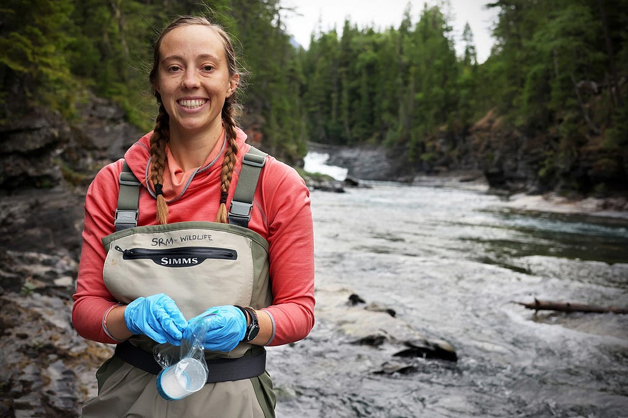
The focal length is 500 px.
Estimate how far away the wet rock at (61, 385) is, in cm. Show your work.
Endpoints: (59, 359), (65, 411)
True span ~ 40.8 cm
Span in the image = sqrt((65 - 59)**2 + (411 - 359)**2) = 52 px
Distance from the camera = focal length * true span / span in the image = 500 * 40.8 / 52 = 392.3 cm
